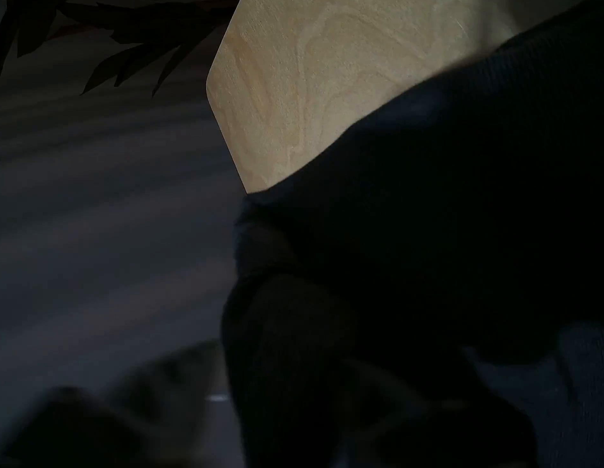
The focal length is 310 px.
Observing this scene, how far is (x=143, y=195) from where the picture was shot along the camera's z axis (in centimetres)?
72.1

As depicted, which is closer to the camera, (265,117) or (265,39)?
(265,39)

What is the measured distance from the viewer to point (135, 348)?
618 mm

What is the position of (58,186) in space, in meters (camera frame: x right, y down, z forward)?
(-0.554, -0.116, 0.622)

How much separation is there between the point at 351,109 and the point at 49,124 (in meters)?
0.814

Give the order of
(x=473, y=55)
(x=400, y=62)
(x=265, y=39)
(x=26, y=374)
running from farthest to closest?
(x=26, y=374) > (x=265, y=39) > (x=400, y=62) > (x=473, y=55)

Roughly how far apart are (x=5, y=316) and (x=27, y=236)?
17.7cm

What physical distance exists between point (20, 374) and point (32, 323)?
4.28 inches

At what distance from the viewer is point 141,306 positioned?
64.9 cm

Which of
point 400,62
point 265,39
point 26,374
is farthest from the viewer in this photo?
point 26,374

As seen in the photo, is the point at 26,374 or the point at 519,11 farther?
the point at 26,374

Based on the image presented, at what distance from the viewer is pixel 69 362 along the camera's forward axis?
542 mm

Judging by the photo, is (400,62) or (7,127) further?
(7,127)

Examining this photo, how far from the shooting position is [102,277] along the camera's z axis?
2.044 feet

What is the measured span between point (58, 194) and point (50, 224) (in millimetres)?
75

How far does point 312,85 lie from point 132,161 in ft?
2.259

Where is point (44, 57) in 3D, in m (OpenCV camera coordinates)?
(-0.674, -0.491, 0.677)

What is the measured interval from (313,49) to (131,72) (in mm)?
700

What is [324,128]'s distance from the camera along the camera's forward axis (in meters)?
0.199

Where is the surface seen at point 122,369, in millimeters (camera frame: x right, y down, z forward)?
(-382, 292, 592)

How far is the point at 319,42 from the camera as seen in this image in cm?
18.1

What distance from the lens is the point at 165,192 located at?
75.2 cm

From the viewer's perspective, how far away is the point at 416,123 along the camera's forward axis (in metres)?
0.124
